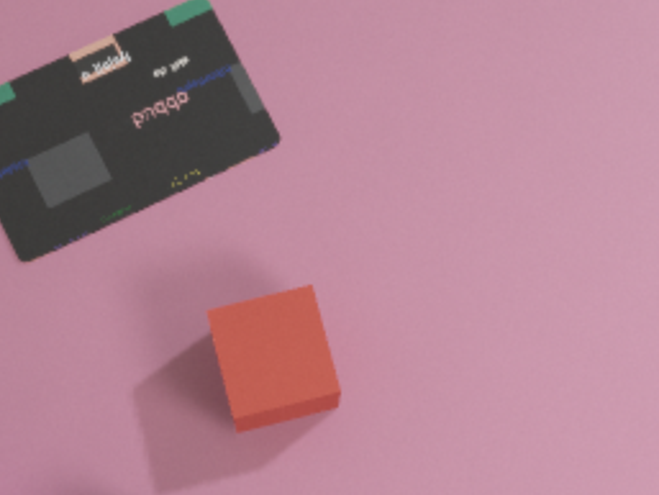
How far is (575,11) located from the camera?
0.473 meters

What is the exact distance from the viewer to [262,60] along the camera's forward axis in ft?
1.527

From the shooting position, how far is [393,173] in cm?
45.6

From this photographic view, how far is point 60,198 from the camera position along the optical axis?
45.1 cm

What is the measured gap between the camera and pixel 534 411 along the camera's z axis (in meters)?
0.437

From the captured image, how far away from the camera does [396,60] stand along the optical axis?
467mm

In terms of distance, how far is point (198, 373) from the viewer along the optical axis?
0.438m

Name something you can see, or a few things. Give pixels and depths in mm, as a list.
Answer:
- card (114, 129): 457 mm
